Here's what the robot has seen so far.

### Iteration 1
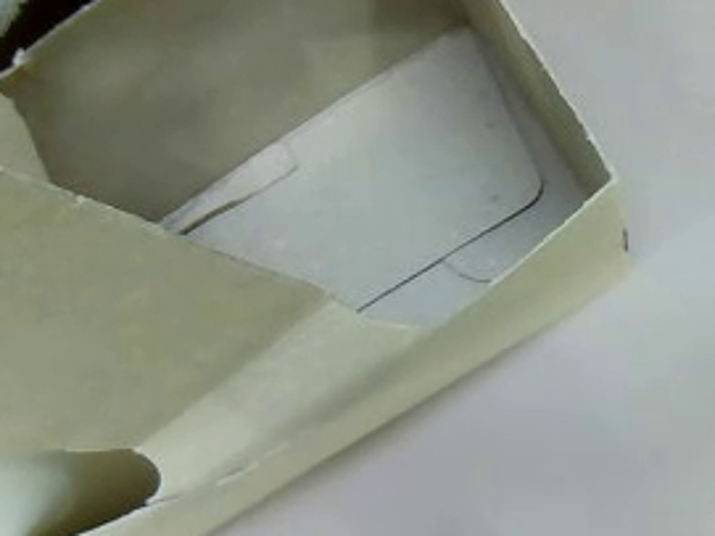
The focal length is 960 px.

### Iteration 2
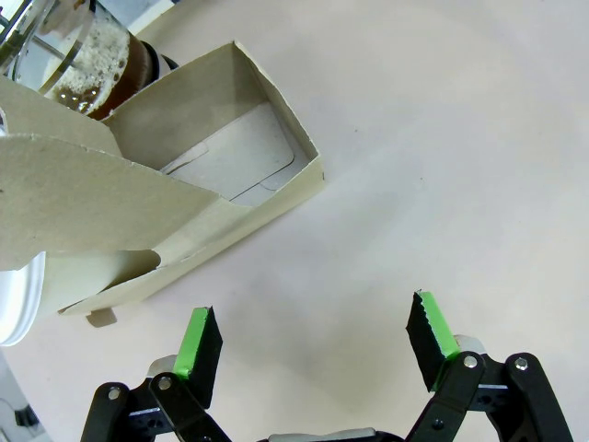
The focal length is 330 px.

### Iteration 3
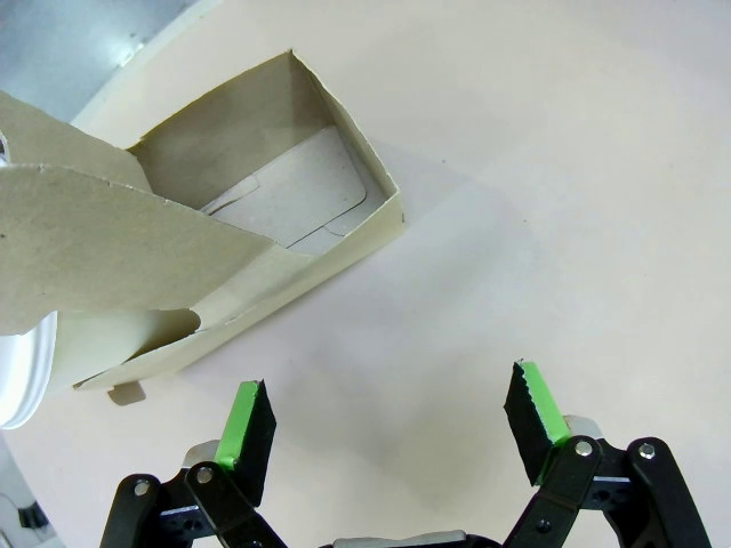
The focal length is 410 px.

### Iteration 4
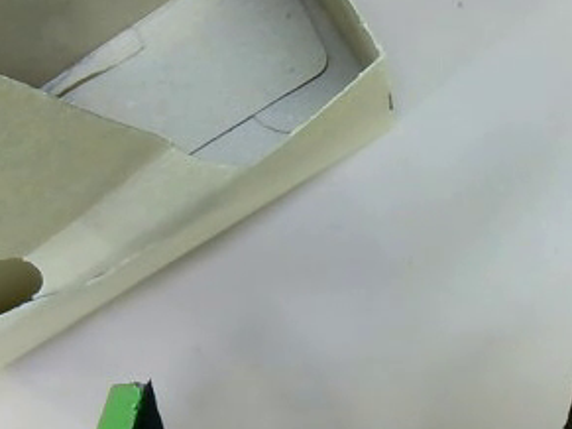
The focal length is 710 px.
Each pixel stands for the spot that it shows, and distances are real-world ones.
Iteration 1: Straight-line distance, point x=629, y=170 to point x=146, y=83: 0.120 metres.
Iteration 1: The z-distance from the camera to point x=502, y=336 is 0.215 metres.
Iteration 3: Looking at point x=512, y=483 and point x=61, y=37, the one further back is point x=61, y=37.
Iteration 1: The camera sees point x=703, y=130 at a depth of 0.231 metres.
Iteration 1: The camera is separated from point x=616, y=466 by 0.224 metres.
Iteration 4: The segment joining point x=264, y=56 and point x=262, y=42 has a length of 0.005 metres.
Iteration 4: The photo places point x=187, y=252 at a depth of 0.248 metres.
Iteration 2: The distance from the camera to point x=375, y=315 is 0.228 metres.
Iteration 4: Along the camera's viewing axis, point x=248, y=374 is 0.242 metres out.
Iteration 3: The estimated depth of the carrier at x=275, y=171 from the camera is 0.250 metres.
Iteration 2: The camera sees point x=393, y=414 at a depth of 0.222 metres.
